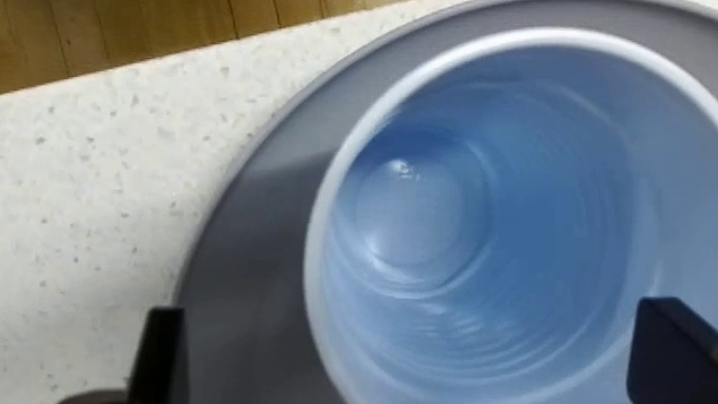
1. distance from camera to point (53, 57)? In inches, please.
about 42.2 in
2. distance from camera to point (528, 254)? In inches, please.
about 10.0 in
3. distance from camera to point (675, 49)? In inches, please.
about 11.2 in
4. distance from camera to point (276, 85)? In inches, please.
about 10.8 in
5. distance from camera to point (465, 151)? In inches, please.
about 10.9 in
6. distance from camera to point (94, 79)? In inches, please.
about 10.4 in
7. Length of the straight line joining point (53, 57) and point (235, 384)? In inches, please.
about 35.8 in
